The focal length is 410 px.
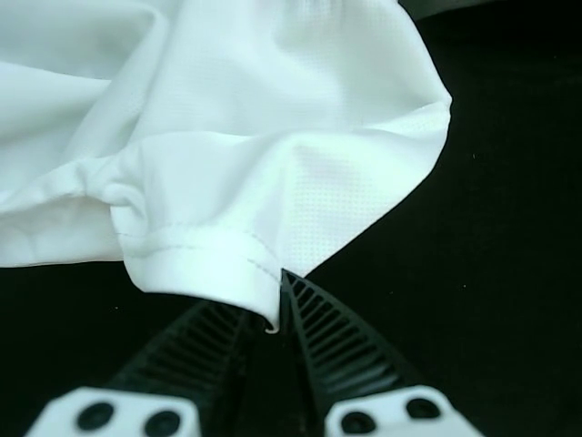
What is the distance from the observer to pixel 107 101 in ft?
0.536

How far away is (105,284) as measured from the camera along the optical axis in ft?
0.656

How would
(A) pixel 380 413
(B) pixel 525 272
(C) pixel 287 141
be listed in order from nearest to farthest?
(A) pixel 380 413 < (C) pixel 287 141 < (B) pixel 525 272

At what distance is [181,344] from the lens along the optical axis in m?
0.096

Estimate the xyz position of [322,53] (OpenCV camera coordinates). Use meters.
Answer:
(0.015, -0.065, 0.169)

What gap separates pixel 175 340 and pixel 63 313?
0.446 feet

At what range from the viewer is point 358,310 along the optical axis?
0.673ft

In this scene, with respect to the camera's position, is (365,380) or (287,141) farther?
(287,141)

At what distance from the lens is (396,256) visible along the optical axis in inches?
7.83

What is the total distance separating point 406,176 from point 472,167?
47 mm

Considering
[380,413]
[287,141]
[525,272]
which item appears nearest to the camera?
[380,413]

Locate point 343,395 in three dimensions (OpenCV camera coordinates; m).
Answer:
(0.011, 0.037, 0.083)

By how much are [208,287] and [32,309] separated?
0.135m

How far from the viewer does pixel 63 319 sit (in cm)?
20.4

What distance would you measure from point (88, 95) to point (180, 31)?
47 mm

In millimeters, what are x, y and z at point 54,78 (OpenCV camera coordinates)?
(-95, -55, 169)

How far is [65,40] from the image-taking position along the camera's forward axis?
169 millimetres

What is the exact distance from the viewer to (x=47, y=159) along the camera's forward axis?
0.173m

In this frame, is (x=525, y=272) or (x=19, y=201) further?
(x=525, y=272)

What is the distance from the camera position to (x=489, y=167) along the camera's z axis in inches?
7.45

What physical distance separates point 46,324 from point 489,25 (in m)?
0.246

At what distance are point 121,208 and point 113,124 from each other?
0.039 meters

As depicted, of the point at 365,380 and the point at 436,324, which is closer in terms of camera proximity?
the point at 365,380
